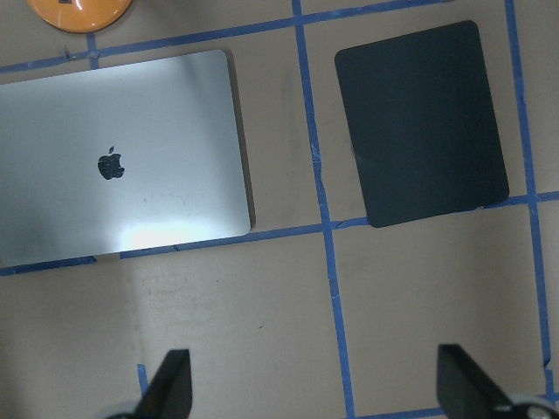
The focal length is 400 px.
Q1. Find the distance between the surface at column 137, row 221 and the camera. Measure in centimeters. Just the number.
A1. 47.9

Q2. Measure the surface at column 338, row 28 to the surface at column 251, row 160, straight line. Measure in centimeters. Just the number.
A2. 18.0

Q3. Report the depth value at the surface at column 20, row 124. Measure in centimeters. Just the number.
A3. 47.6

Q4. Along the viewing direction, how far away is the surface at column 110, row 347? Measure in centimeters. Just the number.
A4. 49.5

